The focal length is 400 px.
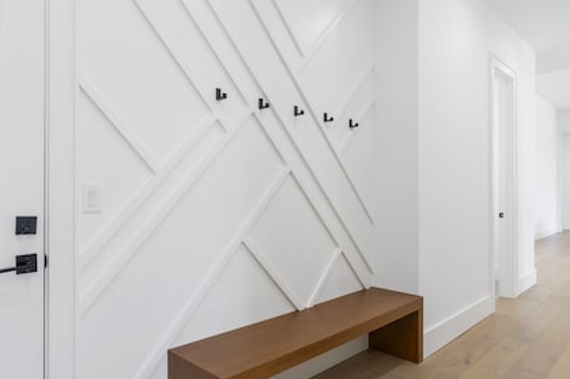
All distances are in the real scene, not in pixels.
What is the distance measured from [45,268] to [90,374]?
1.61ft

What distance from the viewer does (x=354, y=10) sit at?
305 centimetres

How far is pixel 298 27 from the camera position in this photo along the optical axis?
258cm

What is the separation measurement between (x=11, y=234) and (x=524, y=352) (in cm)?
344

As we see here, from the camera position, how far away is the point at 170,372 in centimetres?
183

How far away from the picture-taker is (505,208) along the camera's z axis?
15.5 ft

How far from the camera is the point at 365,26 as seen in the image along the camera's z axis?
3.16m

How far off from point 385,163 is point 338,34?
102 cm

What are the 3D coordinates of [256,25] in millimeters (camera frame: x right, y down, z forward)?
(-172, -946, 2298)

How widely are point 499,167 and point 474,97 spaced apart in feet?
4.38

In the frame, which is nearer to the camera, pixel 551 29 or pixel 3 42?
pixel 3 42

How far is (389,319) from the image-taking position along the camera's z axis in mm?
2596

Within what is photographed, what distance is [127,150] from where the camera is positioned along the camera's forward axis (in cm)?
172

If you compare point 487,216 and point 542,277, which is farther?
point 542,277

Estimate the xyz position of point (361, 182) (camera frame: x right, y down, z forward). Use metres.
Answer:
(0.57, -0.05, 3.10)

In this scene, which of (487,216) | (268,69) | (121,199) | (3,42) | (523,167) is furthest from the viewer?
(523,167)

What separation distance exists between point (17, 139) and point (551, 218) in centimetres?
1196

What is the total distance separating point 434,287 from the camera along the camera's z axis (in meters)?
3.17

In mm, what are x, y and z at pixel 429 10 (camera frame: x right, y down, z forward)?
(1071, -1352, 3132)

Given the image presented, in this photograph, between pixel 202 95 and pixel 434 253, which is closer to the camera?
pixel 202 95

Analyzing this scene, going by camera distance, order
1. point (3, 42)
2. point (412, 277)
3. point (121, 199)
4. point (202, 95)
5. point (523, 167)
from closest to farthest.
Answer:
point (3, 42), point (121, 199), point (202, 95), point (412, 277), point (523, 167)

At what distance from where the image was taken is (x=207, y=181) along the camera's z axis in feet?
6.65

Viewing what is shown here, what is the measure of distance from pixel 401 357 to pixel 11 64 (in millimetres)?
2936
